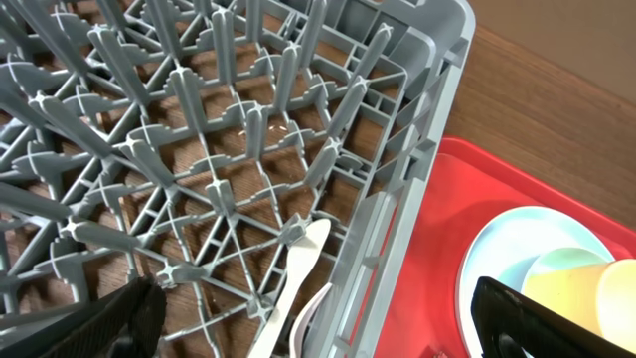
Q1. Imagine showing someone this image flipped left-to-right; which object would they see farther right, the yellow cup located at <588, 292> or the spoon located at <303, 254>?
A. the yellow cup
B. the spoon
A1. B. the spoon

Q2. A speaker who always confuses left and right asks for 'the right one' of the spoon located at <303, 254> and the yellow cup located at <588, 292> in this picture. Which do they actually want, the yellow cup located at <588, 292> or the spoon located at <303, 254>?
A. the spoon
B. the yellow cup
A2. A. the spoon

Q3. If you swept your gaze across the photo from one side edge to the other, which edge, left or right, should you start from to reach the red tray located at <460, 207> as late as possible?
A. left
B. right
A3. A. left

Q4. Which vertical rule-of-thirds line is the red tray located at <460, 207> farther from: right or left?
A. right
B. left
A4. B. left

